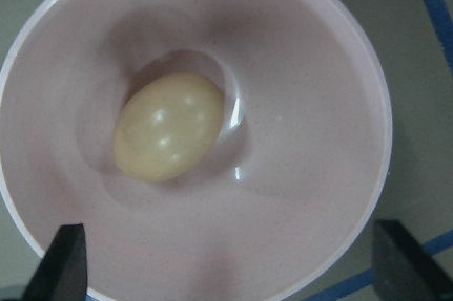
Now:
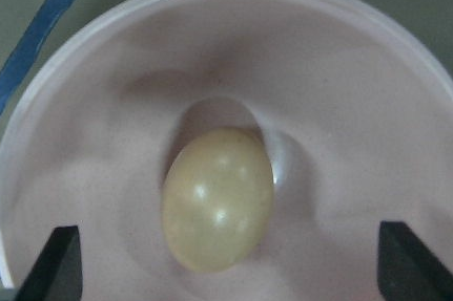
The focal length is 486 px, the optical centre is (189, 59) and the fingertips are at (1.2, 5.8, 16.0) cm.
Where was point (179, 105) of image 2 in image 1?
[173, 44]
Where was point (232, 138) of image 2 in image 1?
[207, 86]
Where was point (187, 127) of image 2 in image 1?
[171, 64]
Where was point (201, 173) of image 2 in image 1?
[166, 102]
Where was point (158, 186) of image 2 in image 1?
[124, 96]
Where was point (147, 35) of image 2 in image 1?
out of view
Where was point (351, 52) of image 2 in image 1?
[328, 69]
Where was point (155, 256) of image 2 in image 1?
[93, 148]
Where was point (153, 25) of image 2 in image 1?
out of view
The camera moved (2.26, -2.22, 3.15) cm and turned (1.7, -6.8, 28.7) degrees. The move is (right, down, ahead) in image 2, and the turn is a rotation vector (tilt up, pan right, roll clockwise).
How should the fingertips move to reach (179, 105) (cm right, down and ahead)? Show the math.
Same point in image 1: (173, 44)
Lens distortion: small
Corrected for the turn = (173, 44) rotated by (-1.7, 6.8, -28.7) degrees = (227, 53)
Shift in y = 53 - 105 = -52 px
Pixels from centre = 53 - 59 = -6 px
Depth = (focal length * move down - pixels from centre * move ahead) / shift = (486 * (-2.22) - (-6) * 3.15) / (-52) = (-1078.92 - (-18.9)) / (-52) = -1060.02 / (-52) = 20.4 cm
Right of the camera = (x - centre x) * depth / focal length = (179 - 189) * 20.4 / 486 = -0.4 cm
Down from the camera = (y - centre y) * depth / focal length = (105 - 59) * 20.4 / 486 = 1.9 cm
From the fingertips = (right, down, depth) - fingertips = (-0.4, 1.9, 20.4) - (1.2, 5.8, 16.0) = (-1.6, -3.9, 4.4) cm
Between the fingers? no
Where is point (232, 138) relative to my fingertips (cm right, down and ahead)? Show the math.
Same point in image 1: (207, 86)
Lens distortion: small
Corrected for the turn = (207, 86) rotated by (-1.7, 6.8, -28.7) degrees = (278, 74)
Shift in y = 74 - 138 = -64 px
Pixels from centre = 74 - 59 = 15 px
Depth = (focal length * move down - pixels from centre * move ahead) / shift = (486 * (-2.22) - 15 * 3.15) / (-64) = (-1078.92 - 47.25) / (-64) = -1126.17 / (-64) = 17.6 cm
Right of the camera = (x - centre x) * depth / focal length = (232 - 189) * 17.6 / 486 = 1.6 cm
Down from the camera = (y - centre y) * depth / focal length = (138 - 59) * 17.6 / 486 = 2.9 cm
From the fingertips = (right, down, depth) - fingertips = (1.6, 2.9, 17.6) - (1.2, 5.8, 16.0) = (0.4, -2.9, 1.6) cm
Between the fingers? no
